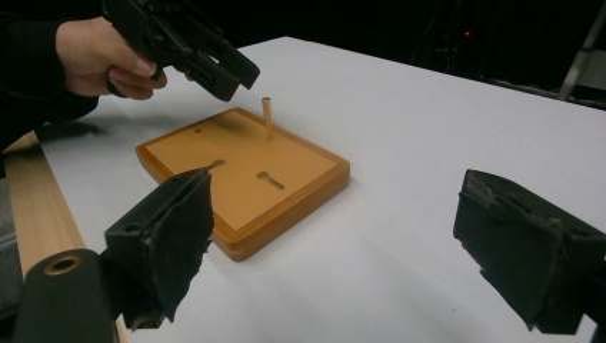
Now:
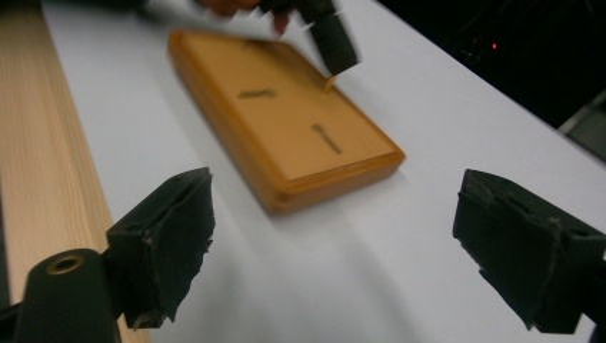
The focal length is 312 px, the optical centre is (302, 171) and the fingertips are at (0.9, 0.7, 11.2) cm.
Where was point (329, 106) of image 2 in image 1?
[273, 150]
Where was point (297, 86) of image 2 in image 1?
[244, 145]
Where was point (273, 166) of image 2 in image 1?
[223, 224]
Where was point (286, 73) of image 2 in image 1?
[234, 137]
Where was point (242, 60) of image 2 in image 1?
[196, 142]
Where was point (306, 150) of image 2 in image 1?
[251, 199]
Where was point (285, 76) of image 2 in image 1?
[233, 140]
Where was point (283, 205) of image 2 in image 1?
[236, 252]
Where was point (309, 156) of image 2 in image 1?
[254, 203]
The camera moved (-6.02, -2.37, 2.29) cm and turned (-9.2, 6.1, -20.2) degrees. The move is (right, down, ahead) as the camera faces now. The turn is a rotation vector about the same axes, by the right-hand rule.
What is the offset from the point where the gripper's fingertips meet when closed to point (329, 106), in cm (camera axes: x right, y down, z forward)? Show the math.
Same point in image 1: (273, 150)
Lens distortion: small
Corrected for the turn = (273, 150) rotated by (9.2, -6.1, 20.2) degrees = (257, 84)
Parallax in x = 257 - 329 = -72 px
Pixels from centre = 257 - 302 = -45 px
Depth = (focal length × move right - pixels from centre × move ahead) / parallax = (312 × (-6.02) - (-45) × 2.29) / (-72) = (-1878.24 - (-103.05)) / (-72) = -1775.19 / (-72) = 24.7 cm
Right of the camera = (x - centre x) × depth / focal length = (329 - 302) × 24.7 / 312 = 2.1 cm
Down from the camera = (y - centre y) × depth / focal length = (106 - 171) × 24.7 / 312 = -5.1 cm
Offset = (right, down, depth) - fingertips = (2.1, -5.1, 24.7) - (0.9, 0.7, 11.2) = (1.2, -5.8, 13.5) cm
Between the fingers? no
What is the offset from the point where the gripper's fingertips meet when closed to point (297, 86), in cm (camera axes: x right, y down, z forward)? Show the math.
Same point in image 1: (244, 145)
Lens distortion: small
Corrected for the turn = (244, 145) rotated by (9.2, -6.1, 20.2) degrees = (229, 67)
Parallax in x = 229 - 297 = -68 px
Pixels from centre = 229 - 302 = -73 px
Depth = (focal length × move right - pixels from centre × move ahead) / parallax = (312 × (-6.02) - (-73) × 2.29) / (-68) = (-1878.24 - (-167.17)) / (-68) = -1711.07 / (-68) = 25.2 cm
Right of the camera = (x - centre x) × depth / focal length = (297 - 302) × 25.2 / 312 = -0.4 cm
Down from the camera = (y - centre y) × depth / focal length = (86 - 171) × 25.2 / 312 = -6.9 cm
Offset = (right, down, depth) - fingertips = (-0.4, -6.9, 25.2) - (0.9, 0.7, 11.2) = (-1.3, -7.6, 14.0) cm
Between the fingers? no
